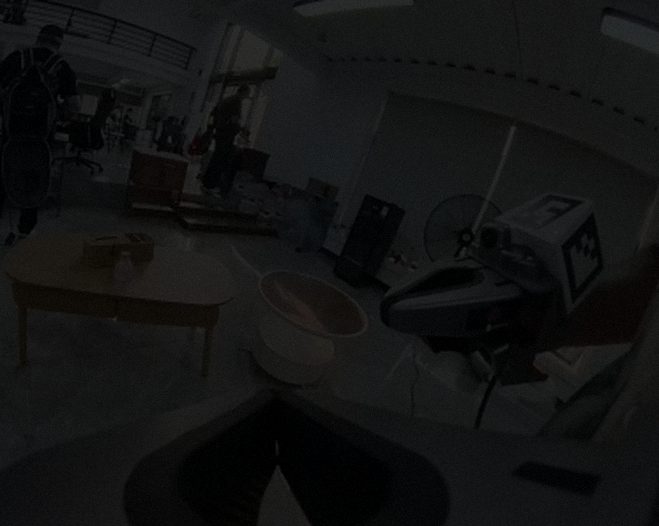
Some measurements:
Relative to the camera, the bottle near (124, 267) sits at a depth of 86cm.
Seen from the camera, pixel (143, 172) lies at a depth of 243cm.
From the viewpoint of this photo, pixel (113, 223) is 224cm away.
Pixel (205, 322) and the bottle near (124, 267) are 41cm apart.
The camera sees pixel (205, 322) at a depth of 104cm.
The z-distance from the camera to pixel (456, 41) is 234cm.
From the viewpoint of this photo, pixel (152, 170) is 250cm away.
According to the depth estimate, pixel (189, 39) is 670cm from the camera.
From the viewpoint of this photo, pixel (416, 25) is 231cm away.
